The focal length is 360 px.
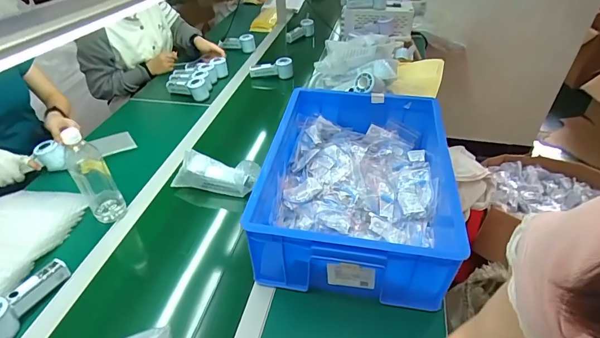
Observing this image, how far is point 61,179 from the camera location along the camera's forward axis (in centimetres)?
94.0

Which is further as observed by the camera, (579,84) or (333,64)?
(579,84)

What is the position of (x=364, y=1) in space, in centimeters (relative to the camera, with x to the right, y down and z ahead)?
(23.3, -59.9, 130.0)

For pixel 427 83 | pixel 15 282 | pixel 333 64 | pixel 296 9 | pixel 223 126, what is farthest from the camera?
pixel 296 9

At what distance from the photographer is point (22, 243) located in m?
0.70

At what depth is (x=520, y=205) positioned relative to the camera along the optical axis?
125.4cm

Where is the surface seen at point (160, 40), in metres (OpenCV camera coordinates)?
(-0.518, -0.477, 1.349)

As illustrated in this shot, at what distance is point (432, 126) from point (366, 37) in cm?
47.2

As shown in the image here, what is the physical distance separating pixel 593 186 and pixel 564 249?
1443 mm

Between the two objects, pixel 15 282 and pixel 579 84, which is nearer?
pixel 15 282

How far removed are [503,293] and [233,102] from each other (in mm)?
1246

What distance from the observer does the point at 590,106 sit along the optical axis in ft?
6.62

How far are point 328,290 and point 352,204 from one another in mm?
175

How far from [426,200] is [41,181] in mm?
950

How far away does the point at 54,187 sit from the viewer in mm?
942

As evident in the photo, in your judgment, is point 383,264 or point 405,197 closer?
point 383,264

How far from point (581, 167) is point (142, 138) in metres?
1.63

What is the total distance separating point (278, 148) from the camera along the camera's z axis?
0.77m

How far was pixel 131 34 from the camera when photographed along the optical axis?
1.27 metres

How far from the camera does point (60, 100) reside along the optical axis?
110.9cm

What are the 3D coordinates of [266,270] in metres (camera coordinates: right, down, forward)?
(-0.060, 0.182, 0.650)

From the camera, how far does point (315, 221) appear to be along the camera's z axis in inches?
27.59

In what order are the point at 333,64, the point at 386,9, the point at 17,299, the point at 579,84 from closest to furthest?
the point at 17,299 → the point at 333,64 → the point at 386,9 → the point at 579,84
